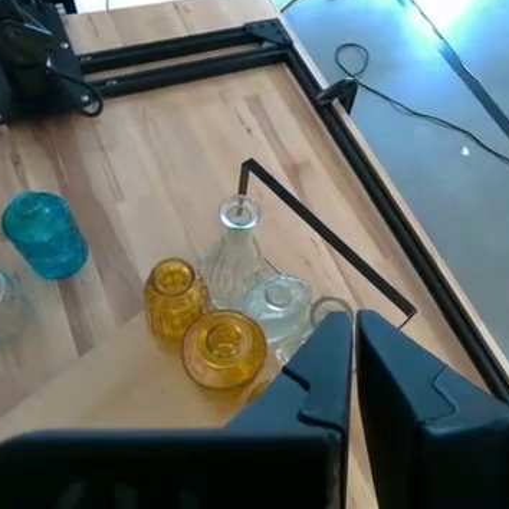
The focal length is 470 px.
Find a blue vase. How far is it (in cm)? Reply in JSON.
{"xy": [42, 230], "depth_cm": 45.7}
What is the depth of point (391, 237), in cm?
63.1
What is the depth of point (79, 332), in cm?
50.0
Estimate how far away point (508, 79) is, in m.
2.22
